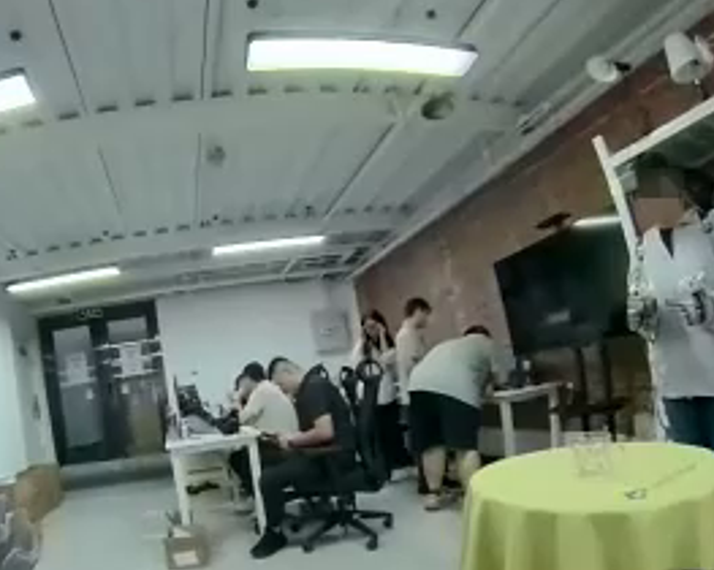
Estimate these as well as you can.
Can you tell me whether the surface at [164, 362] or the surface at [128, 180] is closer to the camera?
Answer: the surface at [128, 180]
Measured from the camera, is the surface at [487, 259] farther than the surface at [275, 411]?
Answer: yes
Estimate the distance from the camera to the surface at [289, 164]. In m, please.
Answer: 3.68 m
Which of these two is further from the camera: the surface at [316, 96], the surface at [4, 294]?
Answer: the surface at [4, 294]
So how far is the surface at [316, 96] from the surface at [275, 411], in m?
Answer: 2.11 m
